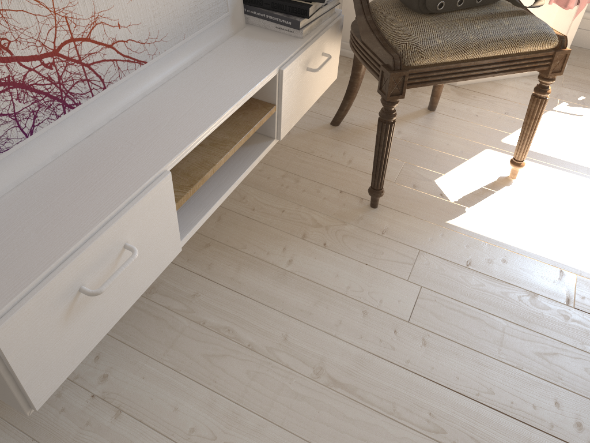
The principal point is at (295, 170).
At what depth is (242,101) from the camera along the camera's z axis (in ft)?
3.29

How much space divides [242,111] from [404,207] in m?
0.57

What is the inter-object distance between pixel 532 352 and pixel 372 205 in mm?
526

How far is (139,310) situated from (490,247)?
888 millimetres

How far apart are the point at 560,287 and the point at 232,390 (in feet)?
2.69

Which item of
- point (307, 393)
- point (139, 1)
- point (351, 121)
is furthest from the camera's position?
point (351, 121)

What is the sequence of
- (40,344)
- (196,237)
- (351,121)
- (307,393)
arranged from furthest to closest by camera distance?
(351,121) > (196,237) > (307,393) > (40,344)

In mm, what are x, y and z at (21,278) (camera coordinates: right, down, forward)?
(-346, 137, 643)

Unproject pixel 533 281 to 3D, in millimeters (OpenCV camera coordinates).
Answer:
(587, 272, 1249)

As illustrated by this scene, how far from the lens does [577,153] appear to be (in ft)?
5.49

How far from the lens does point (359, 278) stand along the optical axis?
123 centimetres

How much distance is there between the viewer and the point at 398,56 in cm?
117

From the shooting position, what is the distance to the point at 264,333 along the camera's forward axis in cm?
110

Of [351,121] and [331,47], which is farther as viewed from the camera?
[351,121]

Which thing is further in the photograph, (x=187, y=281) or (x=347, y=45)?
(x=347, y=45)

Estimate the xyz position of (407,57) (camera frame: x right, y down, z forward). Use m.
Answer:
(0.26, -0.26, 1.17)

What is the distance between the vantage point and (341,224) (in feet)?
4.48

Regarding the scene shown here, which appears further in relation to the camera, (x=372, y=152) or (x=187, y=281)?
(x=372, y=152)

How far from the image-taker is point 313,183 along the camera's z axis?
4.89 ft

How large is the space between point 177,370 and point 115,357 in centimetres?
13

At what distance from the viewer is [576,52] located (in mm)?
2264

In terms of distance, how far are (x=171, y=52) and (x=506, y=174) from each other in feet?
3.53

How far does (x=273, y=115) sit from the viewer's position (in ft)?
3.89
